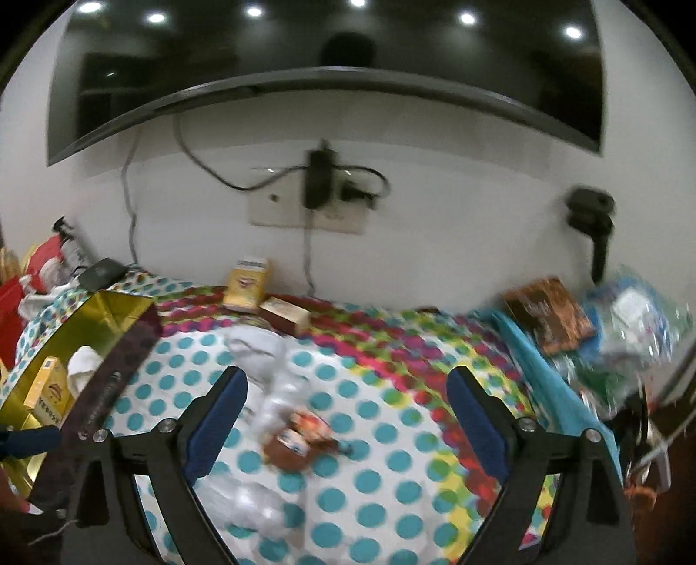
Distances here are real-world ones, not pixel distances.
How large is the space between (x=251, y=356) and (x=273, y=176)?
0.241m

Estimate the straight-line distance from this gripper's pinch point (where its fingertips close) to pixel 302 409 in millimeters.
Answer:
107

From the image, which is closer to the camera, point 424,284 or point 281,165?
point 281,165

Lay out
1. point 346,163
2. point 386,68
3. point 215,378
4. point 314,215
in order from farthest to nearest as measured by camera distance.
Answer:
1. point 314,215
2. point 346,163
3. point 215,378
4. point 386,68

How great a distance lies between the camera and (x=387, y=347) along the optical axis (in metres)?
0.343

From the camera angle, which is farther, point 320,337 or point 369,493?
point 320,337

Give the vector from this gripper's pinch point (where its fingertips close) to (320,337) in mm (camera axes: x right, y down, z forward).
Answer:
(-37, 20, 221)

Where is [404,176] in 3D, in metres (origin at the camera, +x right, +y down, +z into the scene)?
(0.073, -0.153, 0.316)

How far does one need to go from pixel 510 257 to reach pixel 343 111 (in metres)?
0.318

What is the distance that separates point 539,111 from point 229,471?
1.494 feet

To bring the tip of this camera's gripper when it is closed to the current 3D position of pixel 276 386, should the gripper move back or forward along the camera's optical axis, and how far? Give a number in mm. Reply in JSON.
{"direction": "forward", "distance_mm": 98}

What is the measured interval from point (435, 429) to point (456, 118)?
364 millimetres

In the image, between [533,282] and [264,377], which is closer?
[264,377]

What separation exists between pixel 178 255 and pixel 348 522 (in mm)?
480

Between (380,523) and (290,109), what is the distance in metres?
0.456

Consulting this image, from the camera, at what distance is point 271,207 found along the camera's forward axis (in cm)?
35.4

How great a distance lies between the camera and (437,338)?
362mm

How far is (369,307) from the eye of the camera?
1.366 ft

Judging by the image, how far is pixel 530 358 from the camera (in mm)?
275

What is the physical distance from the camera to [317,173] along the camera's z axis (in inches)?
11.09

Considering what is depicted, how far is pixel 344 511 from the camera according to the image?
0.548ft

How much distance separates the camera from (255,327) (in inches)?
9.60

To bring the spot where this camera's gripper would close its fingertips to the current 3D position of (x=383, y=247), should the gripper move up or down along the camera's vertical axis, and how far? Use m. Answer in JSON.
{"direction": "up", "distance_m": 0.103}

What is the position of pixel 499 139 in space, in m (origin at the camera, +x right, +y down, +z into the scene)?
(0.199, -0.205, 0.266)

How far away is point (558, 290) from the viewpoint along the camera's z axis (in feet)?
1.070

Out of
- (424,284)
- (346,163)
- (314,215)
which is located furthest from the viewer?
(424,284)

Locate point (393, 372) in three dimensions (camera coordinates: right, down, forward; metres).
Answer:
(0.055, 0.092, 0.307)
